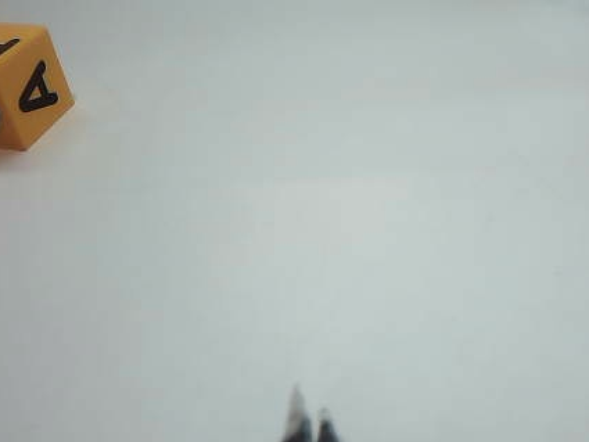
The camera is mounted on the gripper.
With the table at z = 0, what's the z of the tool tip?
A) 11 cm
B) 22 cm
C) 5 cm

A) 11 cm

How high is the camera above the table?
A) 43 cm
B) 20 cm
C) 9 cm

B) 20 cm

